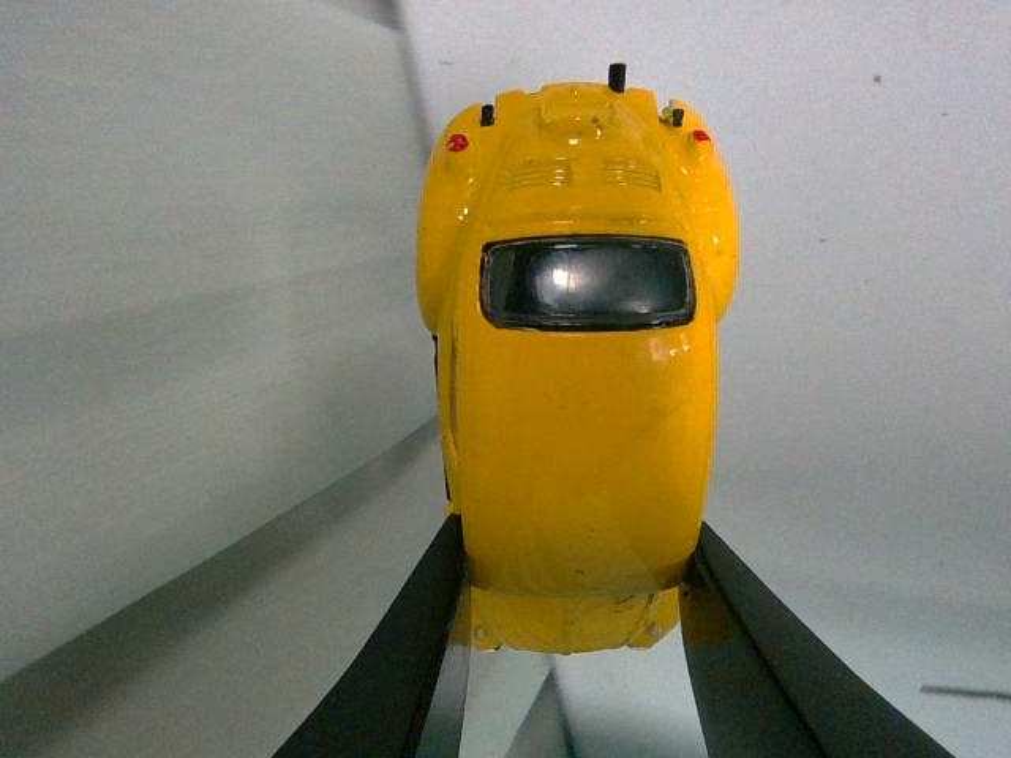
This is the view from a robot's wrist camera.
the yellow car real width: 4 centimeters
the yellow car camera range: 8 centimeters
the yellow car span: 8 centimeters
